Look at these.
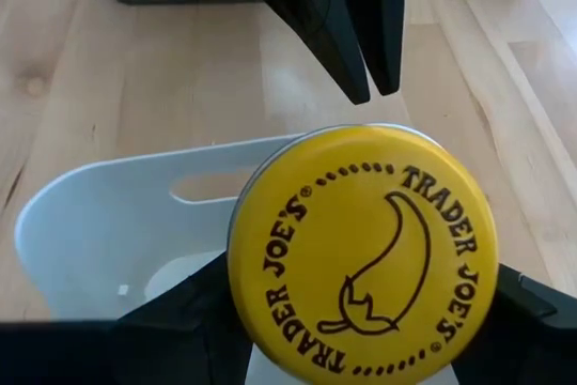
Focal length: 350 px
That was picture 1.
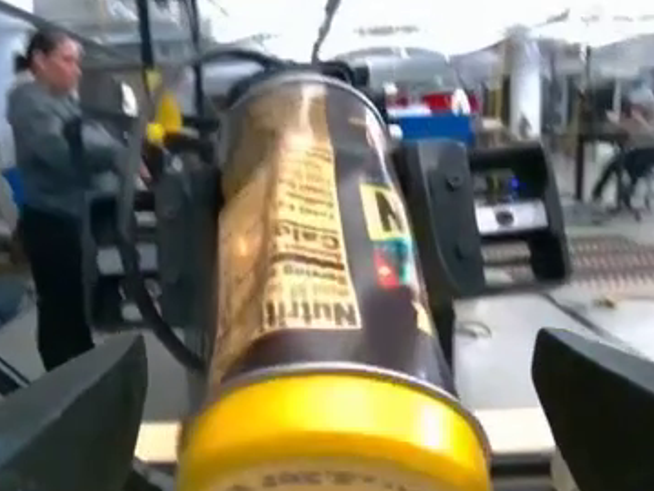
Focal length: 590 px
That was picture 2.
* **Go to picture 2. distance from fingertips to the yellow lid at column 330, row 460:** 3.3 centimetres
